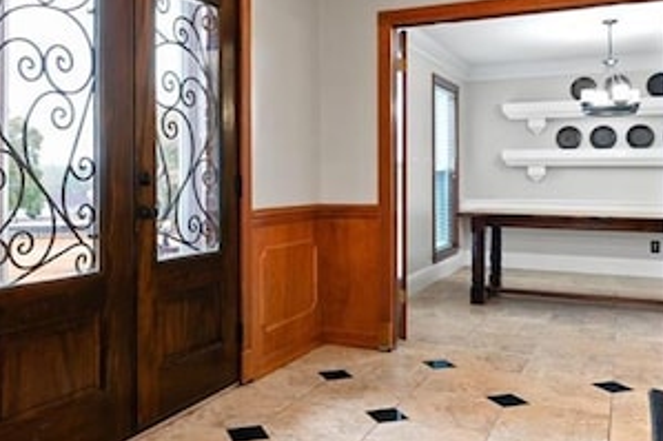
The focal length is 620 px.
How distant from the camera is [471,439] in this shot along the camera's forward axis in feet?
8.57

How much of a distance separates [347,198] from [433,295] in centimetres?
212

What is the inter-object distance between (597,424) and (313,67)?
2.55 m

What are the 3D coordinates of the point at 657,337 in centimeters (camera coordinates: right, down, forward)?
(218, 77, 428)

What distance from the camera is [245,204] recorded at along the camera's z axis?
322 cm

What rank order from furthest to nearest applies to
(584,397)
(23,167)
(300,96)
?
(300,96)
(584,397)
(23,167)

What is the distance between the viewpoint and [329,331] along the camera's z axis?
4.06 metres

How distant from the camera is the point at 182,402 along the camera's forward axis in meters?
2.85

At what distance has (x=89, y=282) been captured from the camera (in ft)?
7.61

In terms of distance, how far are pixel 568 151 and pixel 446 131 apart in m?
1.43

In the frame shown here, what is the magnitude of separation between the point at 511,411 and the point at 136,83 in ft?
7.27

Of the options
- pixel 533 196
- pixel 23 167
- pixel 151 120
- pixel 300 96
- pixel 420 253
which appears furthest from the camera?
pixel 533 196

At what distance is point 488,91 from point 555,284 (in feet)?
8.42

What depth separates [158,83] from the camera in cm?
265

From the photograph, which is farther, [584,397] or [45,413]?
[584,397]

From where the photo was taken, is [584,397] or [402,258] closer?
[584,397]

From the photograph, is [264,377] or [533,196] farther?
[533,196]

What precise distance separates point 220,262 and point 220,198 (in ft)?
1.06

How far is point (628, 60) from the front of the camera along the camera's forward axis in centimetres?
686

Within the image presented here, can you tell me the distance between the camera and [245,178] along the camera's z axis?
321cm

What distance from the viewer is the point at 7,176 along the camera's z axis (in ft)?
6.58

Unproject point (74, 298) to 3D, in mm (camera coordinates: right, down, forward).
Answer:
(-948, 279, 2253)

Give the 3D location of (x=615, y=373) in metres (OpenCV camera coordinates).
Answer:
(1.56, 0.83, 3.51)
